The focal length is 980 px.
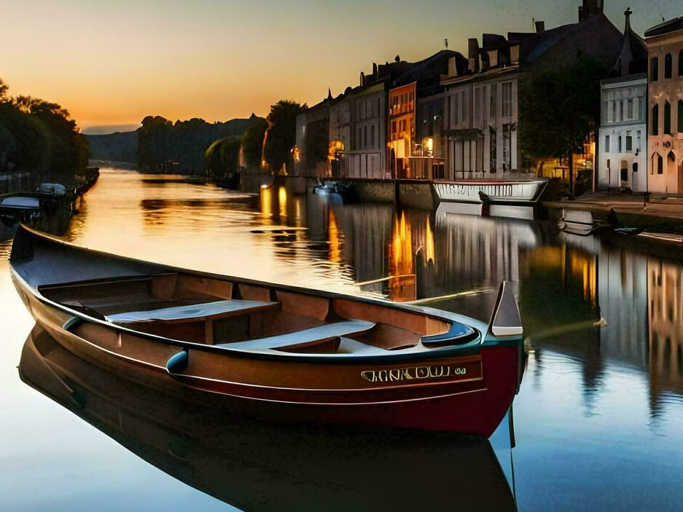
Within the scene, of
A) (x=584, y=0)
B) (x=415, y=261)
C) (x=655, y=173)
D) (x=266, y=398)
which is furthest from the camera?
(x=584, y=0)

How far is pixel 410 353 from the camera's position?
10.1m

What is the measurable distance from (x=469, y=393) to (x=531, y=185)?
160ft

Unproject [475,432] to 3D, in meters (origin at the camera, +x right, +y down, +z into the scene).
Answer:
(1.44, 1.89, 10.42)

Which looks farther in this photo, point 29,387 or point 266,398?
point 29,387

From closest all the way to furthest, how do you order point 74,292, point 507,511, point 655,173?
point 507,511 → point 74,292 → point 655,173

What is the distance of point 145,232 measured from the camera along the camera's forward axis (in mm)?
55998

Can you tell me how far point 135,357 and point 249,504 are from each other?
3804mm

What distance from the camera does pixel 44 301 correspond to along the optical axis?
52.9 ft

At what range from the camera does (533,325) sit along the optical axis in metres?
20.8

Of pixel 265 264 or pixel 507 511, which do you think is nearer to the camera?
pixel 507 511

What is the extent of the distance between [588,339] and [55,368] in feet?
32.4

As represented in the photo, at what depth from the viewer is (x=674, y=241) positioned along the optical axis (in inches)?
1468

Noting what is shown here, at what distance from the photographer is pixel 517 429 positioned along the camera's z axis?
12135 millimetres

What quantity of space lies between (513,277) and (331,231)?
24.9m

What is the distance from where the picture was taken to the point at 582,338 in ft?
62.7

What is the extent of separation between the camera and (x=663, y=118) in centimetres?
5657

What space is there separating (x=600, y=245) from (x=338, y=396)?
3171 centimetres

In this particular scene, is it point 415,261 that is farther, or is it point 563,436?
point 415,261

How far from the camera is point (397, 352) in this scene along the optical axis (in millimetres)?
10282

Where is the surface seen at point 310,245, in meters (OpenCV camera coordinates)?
(-1.45, -0.51, 45.86)

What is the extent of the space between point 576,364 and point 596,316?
6225 millimetres

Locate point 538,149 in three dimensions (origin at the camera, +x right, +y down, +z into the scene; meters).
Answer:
(12.90, -6.98, 63.69)
